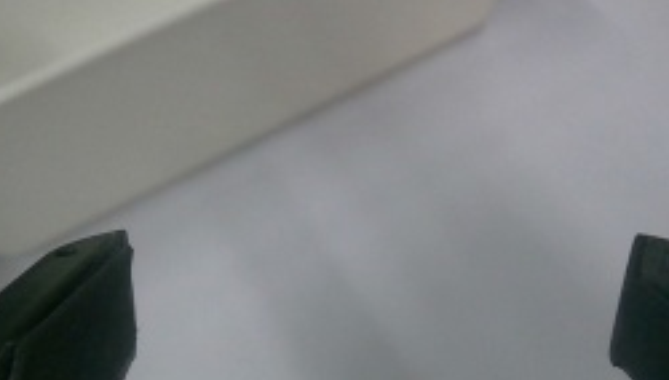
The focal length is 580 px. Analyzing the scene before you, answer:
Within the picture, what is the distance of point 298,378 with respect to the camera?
8.84 inches

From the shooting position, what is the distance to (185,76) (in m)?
0.206

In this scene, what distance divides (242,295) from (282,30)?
0.107 meters

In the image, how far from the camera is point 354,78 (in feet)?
0.890

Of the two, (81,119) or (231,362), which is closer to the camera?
(81,119)

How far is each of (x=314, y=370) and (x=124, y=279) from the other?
0.154m

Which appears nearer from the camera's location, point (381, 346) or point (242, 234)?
point (381, 346)

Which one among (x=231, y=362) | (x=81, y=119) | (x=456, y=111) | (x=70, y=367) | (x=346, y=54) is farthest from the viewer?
(x=456, y=111)

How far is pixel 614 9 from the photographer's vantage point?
314 mm

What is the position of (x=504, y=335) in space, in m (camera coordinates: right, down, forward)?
(0.068, 0.059, 0.233)

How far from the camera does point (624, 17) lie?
31.2 centimetres

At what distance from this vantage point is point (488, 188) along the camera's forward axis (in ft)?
0.867

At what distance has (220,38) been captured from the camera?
0.658 feet

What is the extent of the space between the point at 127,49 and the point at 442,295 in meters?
0.152

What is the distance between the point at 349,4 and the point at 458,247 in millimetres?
109

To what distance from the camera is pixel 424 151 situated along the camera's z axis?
27.3 cm

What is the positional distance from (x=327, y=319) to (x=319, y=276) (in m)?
0.019

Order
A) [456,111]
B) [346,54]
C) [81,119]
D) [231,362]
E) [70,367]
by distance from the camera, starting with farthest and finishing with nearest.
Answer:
[456,111]
[346,54]
[231,362]
[81,119]
[70,367]

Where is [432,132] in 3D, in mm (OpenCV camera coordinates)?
(46, -27, 277)

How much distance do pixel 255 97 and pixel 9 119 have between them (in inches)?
3.72

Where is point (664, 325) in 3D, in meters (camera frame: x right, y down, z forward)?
(0.045, 0.019, 0.080)

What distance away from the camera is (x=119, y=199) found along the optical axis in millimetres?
245
